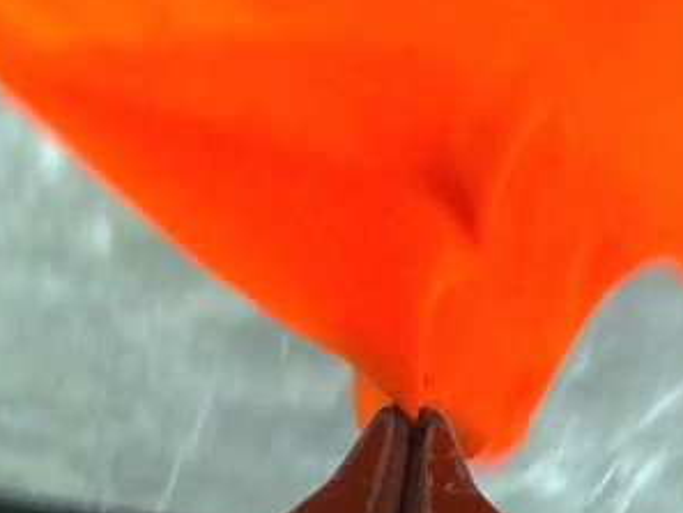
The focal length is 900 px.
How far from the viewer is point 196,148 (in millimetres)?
233

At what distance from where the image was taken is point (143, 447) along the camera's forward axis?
0.952 ft

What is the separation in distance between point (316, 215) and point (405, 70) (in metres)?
0.04

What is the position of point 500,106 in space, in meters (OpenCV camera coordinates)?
(0.041, -0.039, 0.233)

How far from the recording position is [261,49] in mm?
223

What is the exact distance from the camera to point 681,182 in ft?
0.81

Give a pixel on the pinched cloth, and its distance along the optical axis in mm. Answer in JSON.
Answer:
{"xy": [433, 272], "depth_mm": 250}

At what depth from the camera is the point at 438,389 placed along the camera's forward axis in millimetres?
270

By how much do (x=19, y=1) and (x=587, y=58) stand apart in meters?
0.13

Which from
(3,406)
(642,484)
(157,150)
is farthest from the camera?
(642,484)

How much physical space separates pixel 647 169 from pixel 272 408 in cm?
13.4

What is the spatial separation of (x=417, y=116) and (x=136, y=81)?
68 millimetres

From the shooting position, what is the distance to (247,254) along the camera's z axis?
25.0 centimetres

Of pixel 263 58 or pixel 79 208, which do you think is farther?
pixel 79 208

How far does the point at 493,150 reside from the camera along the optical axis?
0.24 m

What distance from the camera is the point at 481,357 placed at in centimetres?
26.7

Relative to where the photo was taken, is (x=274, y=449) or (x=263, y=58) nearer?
(x=263, y=58)

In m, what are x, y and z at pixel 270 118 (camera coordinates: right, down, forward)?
(-0.017, -0.034, 0.231)
